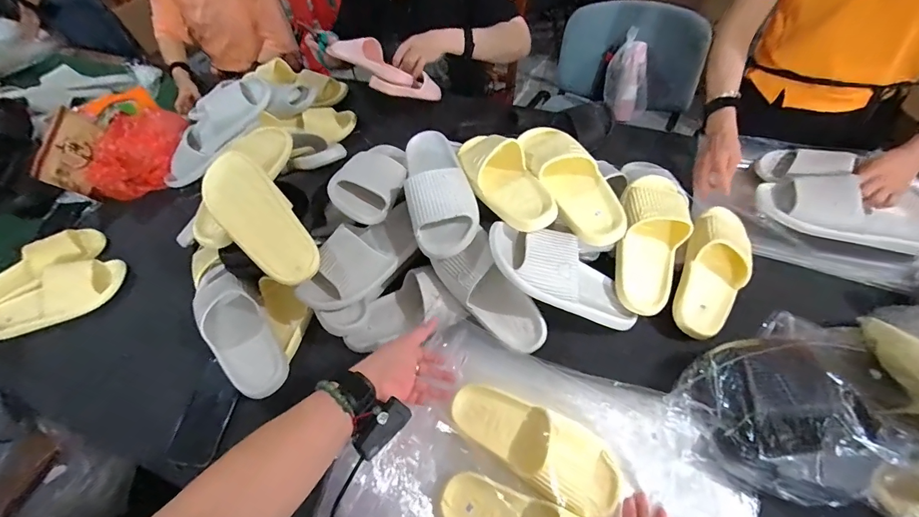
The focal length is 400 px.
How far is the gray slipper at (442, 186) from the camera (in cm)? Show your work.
Edge pixels: (424, 131), (454, 255)
Real span across the view ≈ 21.7 cm
Apparent span = √((454 - 424)² + (255 - 131)²) = 128 px
Distance from the camera = focal length · real span / apparent span = 400 · 21.7 / 128 = 67.8 cm
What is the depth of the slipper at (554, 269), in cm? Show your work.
Edge pixels: (494, 260), (637, 317)
Real span across the view ≈ 24.6 cm
Apparent span = √((637 - 494)² + (317 - 260)²) = 154 px
Distance from the camera = focal length · real span / apparent span = 400 · 24.6 / 154 = 63.9 cm
